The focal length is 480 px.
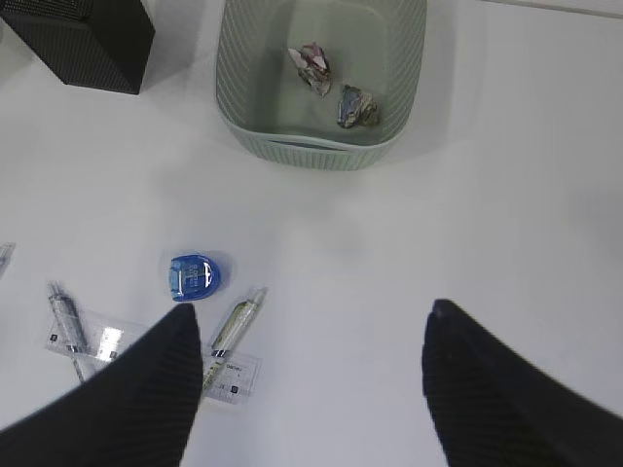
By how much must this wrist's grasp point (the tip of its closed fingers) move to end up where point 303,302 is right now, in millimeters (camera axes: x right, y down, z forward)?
(-7, 49, 284)

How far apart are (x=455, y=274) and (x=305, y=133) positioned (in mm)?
184

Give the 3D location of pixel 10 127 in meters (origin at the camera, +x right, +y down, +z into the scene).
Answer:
(-0.278, -0.080, 0.441)

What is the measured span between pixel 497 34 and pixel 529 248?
212 mm

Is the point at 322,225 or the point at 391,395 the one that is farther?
the point at 322,225

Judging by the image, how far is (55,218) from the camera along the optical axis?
421mm

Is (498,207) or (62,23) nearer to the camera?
(62,23)

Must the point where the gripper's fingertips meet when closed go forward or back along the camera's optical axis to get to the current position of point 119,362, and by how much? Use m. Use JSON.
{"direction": "back", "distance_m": 0.032}

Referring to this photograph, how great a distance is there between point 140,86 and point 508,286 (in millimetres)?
379

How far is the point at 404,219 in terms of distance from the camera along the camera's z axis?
0.423 m

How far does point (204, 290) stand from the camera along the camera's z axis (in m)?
0.391

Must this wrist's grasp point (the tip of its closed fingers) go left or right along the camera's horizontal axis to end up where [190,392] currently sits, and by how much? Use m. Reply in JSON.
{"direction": "left", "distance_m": 0.027}

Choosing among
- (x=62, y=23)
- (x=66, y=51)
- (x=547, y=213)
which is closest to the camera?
(x=62, y=23)

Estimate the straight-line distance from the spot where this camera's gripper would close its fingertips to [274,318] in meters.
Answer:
0.289

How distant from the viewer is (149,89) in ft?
1.485

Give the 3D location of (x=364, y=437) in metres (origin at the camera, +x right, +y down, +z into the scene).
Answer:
(0.040, 0.176, 0.380)

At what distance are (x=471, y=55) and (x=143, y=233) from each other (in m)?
0.348

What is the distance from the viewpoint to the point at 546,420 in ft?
0.227

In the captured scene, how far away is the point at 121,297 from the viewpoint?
0.405 metres

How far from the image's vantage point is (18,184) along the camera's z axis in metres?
0.428

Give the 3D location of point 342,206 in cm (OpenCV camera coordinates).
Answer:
(2.6, -0.7, 42.6)

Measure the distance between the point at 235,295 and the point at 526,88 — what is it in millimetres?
331

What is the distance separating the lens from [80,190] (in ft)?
1.404

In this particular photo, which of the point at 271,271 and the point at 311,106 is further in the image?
the point at 311,106

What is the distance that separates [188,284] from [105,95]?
201 millimetres

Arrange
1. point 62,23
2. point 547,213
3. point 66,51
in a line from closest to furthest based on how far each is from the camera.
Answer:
point 62,23 → point 66,51 → point 547,213

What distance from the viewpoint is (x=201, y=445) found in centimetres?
37.7
